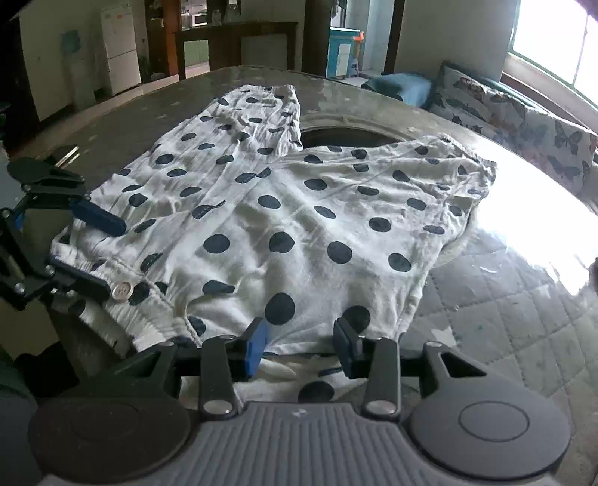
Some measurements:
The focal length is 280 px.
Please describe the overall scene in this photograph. A white garment with dark polka dots lies on a grey surface with a quilted pattern, with black and blue gripper parts visible at the bottom and left of the view. Behind it is an indoor space with a white refrigerator, a wooden table or counter, and a blue bin-like object. On the right, cushions with a butterfly pattern rest near a bright window.
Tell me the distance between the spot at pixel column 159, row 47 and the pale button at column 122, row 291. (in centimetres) About 481.0 centimeters.
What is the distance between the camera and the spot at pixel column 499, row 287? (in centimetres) About 20.4 centimeters.
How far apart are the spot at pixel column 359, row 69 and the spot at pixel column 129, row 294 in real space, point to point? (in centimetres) About 436.0 centimeters.
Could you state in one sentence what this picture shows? The picture shows a robotic gripper positioned at a white polka-dot garment laid on a grey surface in a furnished room.
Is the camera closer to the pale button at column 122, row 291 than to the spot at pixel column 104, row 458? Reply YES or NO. NO.
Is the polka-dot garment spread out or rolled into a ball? The garment is spread out, with some wrinkles.
